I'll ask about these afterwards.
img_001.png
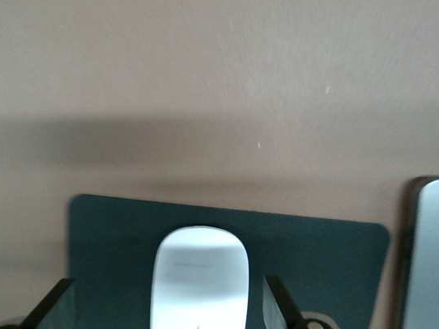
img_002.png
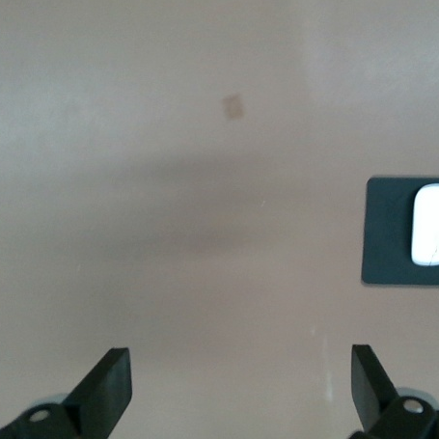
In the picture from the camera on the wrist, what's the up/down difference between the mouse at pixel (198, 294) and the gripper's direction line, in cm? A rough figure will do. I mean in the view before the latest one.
down by 2 cm
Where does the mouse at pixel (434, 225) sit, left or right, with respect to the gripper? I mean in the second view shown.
right
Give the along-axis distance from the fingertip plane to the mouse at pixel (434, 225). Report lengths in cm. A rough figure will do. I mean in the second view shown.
about 34 cm
